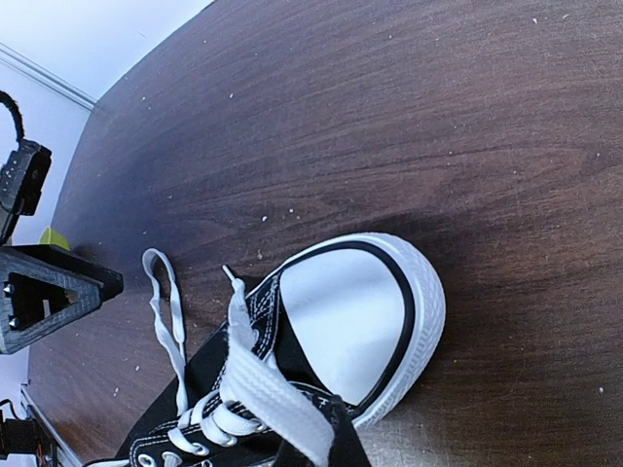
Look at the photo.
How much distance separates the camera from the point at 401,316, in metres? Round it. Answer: 0.11 m
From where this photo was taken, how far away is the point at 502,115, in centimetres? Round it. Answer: 15 cm
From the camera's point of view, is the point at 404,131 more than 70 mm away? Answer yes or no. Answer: yes
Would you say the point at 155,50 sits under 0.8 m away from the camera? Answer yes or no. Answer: yes
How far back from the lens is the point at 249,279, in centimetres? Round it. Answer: 21 cm
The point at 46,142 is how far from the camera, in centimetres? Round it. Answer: 60 cm
